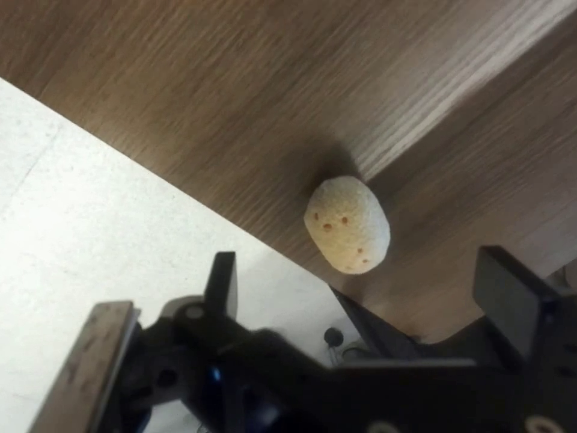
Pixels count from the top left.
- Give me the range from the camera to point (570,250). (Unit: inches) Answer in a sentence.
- From the look of it, point (570,250) is 11.4 in from the camera.
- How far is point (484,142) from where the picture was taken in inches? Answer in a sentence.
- Point (484,142) appears at a camera distance of 9.0 in.
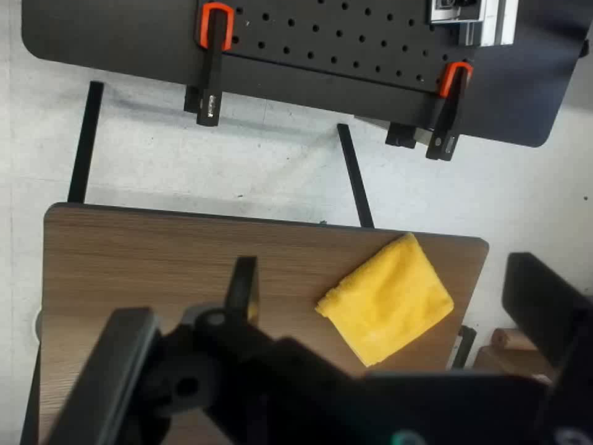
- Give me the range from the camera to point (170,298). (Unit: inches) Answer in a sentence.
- From the look of it, point (170,298) is 22.9 in from the camera.
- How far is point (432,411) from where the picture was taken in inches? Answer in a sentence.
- Point (432,411) appears at a camera distance of 3.3 in.
